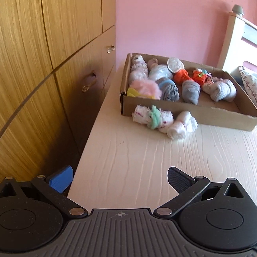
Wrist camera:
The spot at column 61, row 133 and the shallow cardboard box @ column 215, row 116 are 0.298 m apart.
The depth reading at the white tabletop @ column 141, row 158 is 0.205 m.
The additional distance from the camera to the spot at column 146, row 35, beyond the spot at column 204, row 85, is 0.378 m.
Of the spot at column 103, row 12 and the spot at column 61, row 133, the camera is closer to the spot at column 61, row 133.
